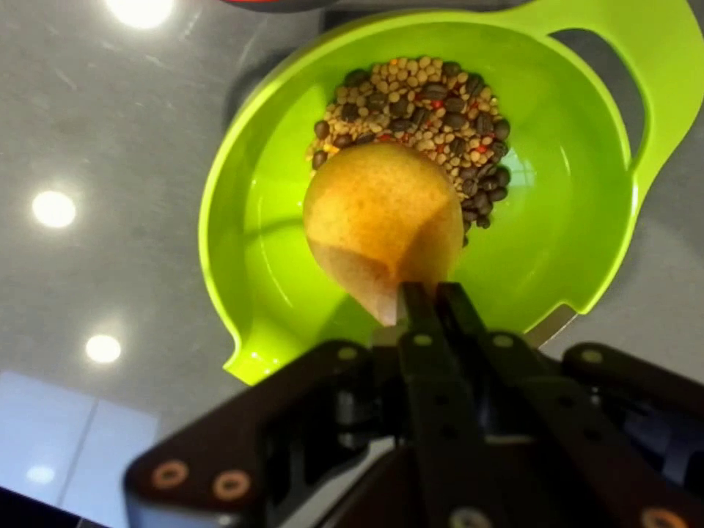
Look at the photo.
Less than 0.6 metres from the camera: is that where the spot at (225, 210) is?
yes
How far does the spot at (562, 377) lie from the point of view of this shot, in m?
about 0.110 metres
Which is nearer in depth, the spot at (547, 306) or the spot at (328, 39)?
the spot at (328, 39)
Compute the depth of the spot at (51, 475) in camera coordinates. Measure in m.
about 0.410 metres
